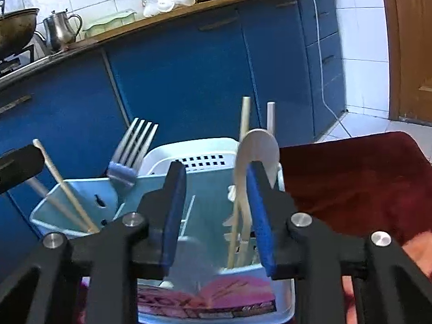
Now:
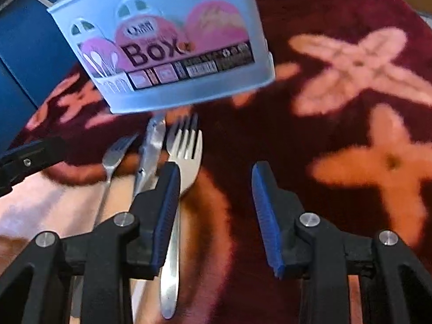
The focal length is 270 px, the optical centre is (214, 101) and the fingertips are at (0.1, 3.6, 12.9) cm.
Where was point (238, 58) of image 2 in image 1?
[259, 310]
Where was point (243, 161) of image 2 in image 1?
out of view
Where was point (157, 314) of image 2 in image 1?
out of view
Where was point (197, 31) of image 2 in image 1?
[216, 296]
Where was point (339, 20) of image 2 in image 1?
[370, 222]
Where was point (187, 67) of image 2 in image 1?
[200, 313]
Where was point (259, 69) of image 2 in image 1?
[280, 314]
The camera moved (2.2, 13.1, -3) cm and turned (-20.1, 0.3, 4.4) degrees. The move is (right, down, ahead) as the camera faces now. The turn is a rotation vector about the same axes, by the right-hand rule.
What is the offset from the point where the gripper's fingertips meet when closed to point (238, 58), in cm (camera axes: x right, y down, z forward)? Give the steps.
In image 1: (259, 310)
Lens distortion: too large to triangulate
Depth by eye ~ 23.4 cm
Right of the camera = (x - centre x) * depth / focal length = (238 - 214) * 23.4 / 270 = 2.1 cm
Down from the camera = (y - centre y) * depth / focal length = (58 - 101) * 23.4 / 270 = -3.7 cm
From the fingertips = (right, down, depth) - fingertips = (2.1, -3.7, 23.4) - (0.1, 3.6, 12.9) = (2.0, -7.3, 10.5) cm
Would closing now pinch that exact spot? no
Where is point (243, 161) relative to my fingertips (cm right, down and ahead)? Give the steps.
In image 1: out of view, so can't triangulate
Depth by eye ~ 18.7 cm
Right of the camera = (x - centre x) * depth / focal length = (243 - 214) * 18.7 / 270 = 2.0 cm
Down from the camera = (y - centre y) * depth / focal length = (161 - 101) * 18.7 / 270 = 4.2 cm
From the fingertips = (right, down, depth) - fingertips = (2.0, 4.2, 18.7) - (0.1, 3.6, 12.9) = (1.9, 0.6, 5.8) cm
Would closing now pinch that exact spot? no
